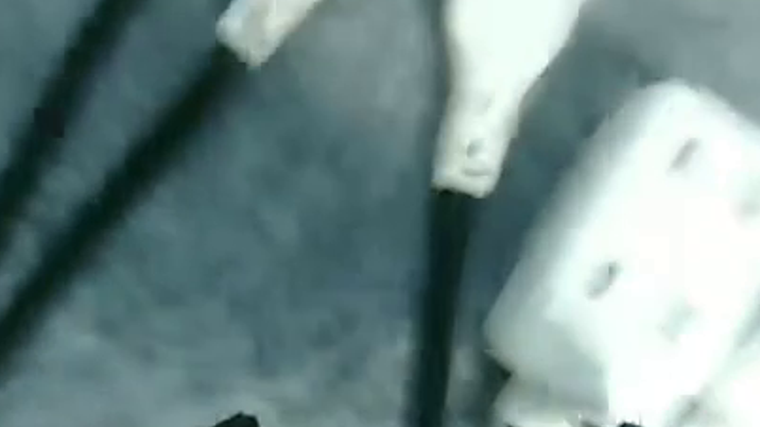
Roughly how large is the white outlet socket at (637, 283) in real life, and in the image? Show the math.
True size ≈ 4.9 cm
Opposite edges: (558, 403), (746, 119)
Size in pixels = sqrt((746 - 558)^2 + (403 - 119)^2) = 341 px
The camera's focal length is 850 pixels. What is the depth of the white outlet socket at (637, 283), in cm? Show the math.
Distance from the camera = focal length * true size / size in pixels = 850 * 4.9 / 341 = 12.2 cm
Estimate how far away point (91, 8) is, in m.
0.143
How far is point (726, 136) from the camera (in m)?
0.121
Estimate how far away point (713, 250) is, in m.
0.121
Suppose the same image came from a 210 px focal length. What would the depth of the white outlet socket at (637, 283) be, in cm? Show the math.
Distance from the camera = focal length * true size / size in pixels = 210 * 4.9 / 341 = 3.0 cm
